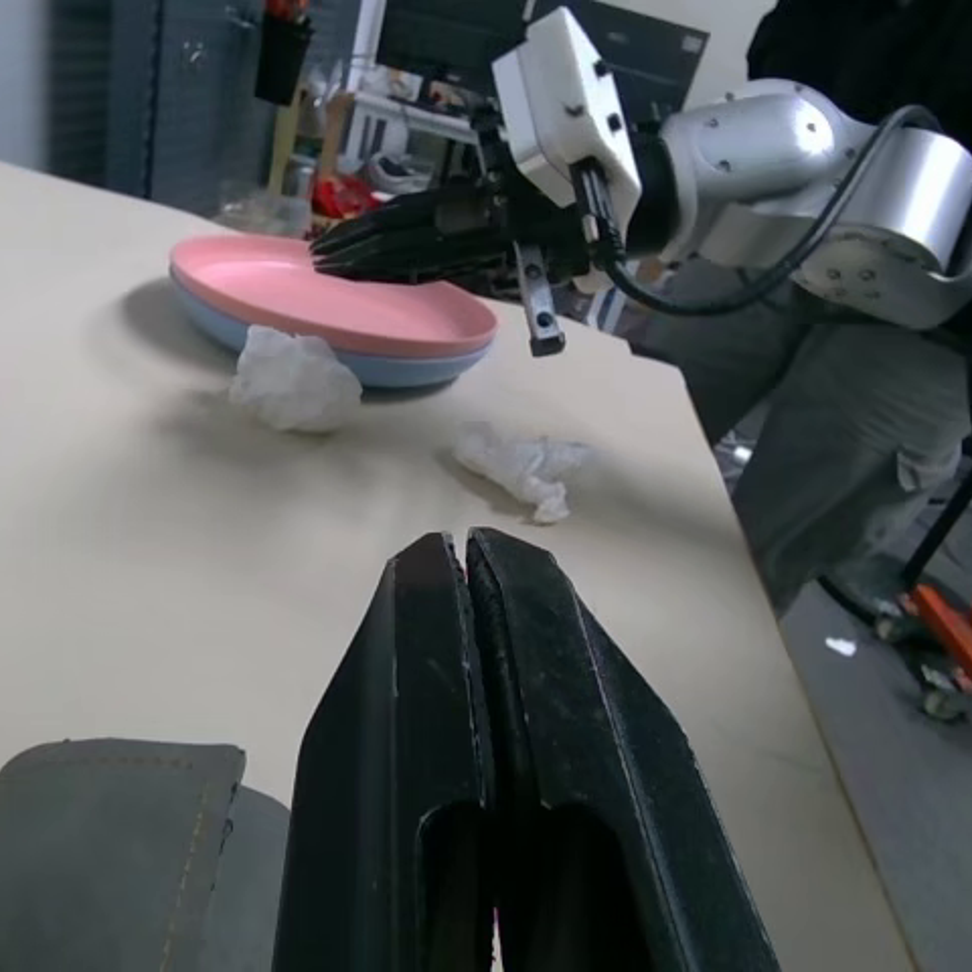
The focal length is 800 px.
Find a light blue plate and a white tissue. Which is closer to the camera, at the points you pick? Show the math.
Light blue plate: at (375, 369), depth ≈ 40.9 cm
White tissue: at (290, 383), depth ≈ 35.6 cm
Depths: 35.6 < 40.9
Closer: white tissue
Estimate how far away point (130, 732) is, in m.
0.205
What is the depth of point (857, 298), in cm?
33.2
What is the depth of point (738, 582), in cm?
34.9
